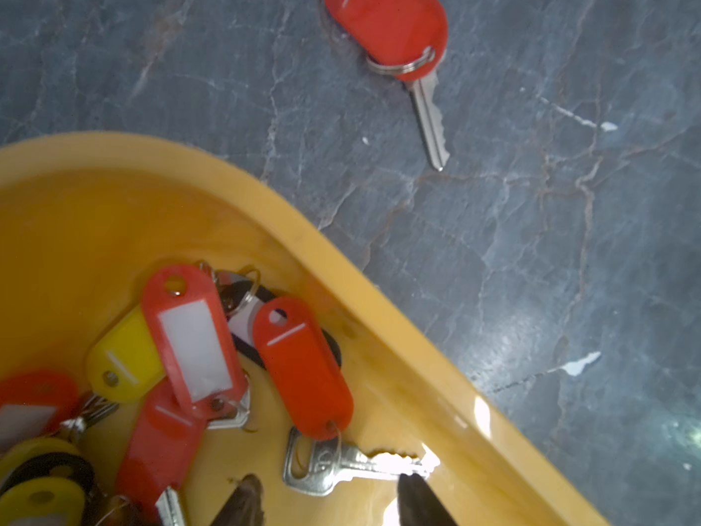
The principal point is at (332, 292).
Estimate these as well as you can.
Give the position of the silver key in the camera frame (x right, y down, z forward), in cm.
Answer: (0.4, 5.6, 11.9)
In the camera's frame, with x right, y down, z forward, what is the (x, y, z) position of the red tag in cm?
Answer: (-0.9, 2.2, 11.2)
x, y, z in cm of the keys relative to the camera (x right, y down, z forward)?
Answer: (-4.3, 1.6, 10.4)
